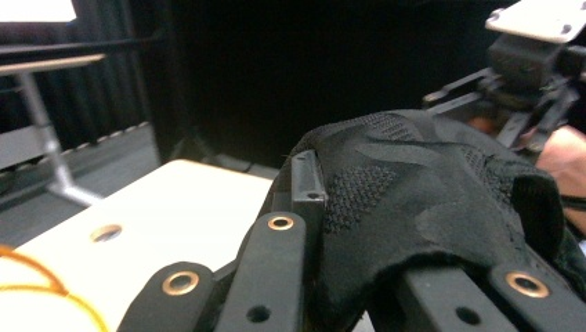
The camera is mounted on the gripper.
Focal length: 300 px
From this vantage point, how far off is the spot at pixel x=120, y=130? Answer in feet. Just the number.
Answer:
8
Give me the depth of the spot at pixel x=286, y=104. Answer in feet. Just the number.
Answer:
4
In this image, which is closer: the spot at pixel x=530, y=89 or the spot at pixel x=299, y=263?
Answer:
spot at pixel x=299, y=263
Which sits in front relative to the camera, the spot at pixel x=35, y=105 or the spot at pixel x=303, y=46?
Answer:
spot at pixel x=303, y=46
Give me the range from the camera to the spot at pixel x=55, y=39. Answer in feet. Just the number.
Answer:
5
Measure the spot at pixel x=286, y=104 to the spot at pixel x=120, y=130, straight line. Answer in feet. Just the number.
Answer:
5
